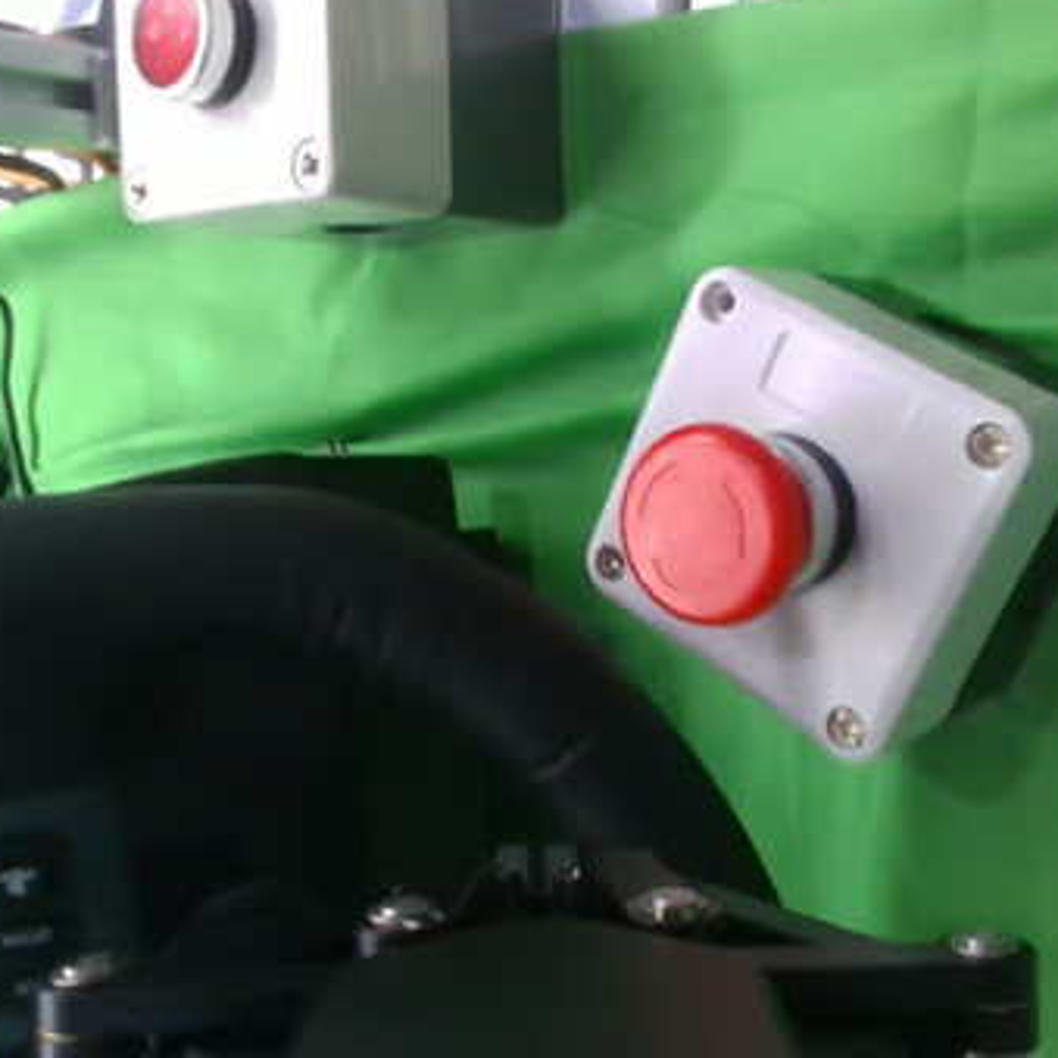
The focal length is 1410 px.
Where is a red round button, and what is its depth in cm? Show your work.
Location: (716, 497)
Endpoints: (643, 454), (782, 593)
Apparent span = sqrt((782 - 643)^2 + (593 - 454)^2) = 197 px
Physical span: about 3.3 cm
Depth = focal length * physical span / apparent span = 1410 * 3.3 / 197 = 23.6 cm
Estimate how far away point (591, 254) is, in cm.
35.0
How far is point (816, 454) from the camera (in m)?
0.24
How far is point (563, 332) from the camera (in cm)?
35.1
